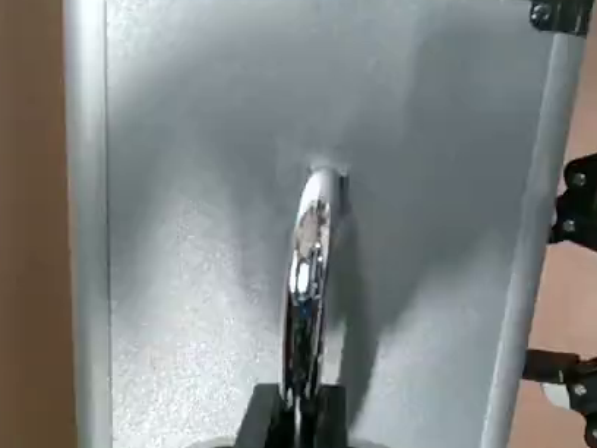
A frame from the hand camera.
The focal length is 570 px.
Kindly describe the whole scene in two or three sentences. A grey panel with lighter metallic edging fills most of the view, and a polished, curved metal handle projects from its middle towards the camera. Dark gripper parts are visible at the bottom, and black fittings appear along the right side. Brownish and pinkish-tan surfaces can be seen beyond the panel's edges, while soft shadows fall across its face.
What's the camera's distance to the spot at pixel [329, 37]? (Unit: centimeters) About 15.2 cm.
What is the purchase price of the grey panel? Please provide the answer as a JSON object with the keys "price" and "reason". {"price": null, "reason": "The price cannot be determined from the photo."}
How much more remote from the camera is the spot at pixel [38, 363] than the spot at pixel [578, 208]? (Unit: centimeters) Depth difference is 13.1 cm.
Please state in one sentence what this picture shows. The picture shows a close view of a shiny, curved metal handle on a grey panel, with dark gripper parts at the bottom edge.
